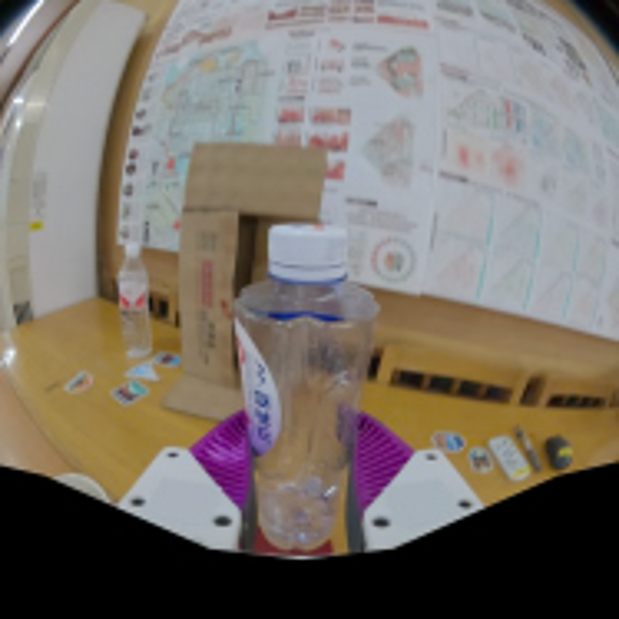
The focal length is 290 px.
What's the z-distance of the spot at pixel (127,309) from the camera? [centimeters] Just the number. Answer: 47.7
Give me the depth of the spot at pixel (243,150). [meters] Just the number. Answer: 0.375
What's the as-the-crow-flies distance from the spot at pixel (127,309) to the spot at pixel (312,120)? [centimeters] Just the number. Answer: 53.3
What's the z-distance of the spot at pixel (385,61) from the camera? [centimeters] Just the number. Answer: 42.3
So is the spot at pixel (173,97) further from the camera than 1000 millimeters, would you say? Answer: No.
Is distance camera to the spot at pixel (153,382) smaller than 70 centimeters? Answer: Yes.
